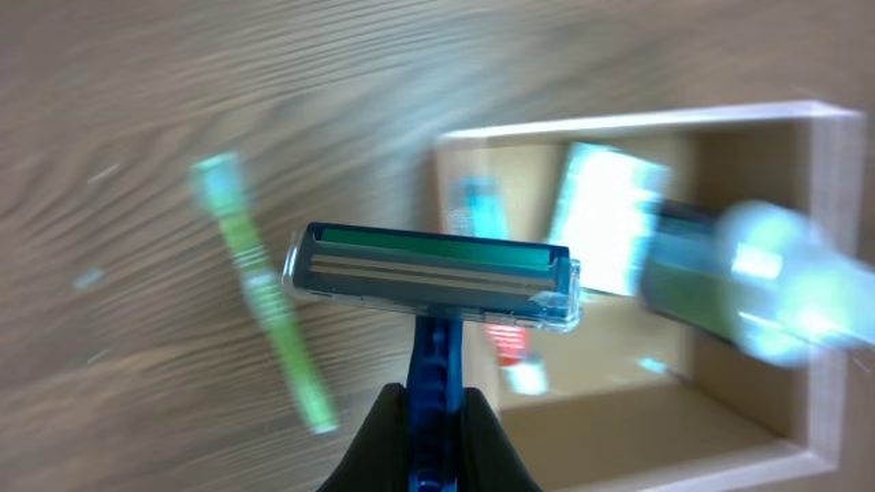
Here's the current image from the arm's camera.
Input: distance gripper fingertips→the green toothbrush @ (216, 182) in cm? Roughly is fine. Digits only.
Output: 22
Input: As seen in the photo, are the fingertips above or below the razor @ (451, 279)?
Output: below
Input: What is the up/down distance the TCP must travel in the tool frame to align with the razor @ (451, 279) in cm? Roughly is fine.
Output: 3 up
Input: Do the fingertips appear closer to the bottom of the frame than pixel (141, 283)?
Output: yes
